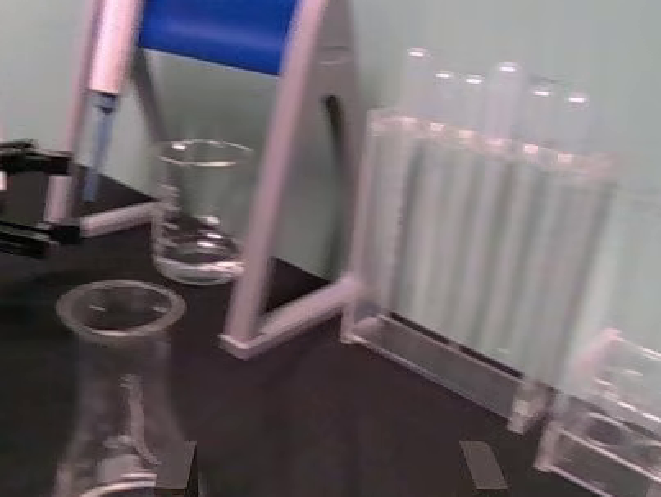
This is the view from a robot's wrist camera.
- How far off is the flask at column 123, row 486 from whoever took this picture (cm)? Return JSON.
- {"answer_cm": 24.3}
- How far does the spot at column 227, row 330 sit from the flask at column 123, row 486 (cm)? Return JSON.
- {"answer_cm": 28.0}
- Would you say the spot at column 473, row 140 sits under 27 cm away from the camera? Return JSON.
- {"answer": false}
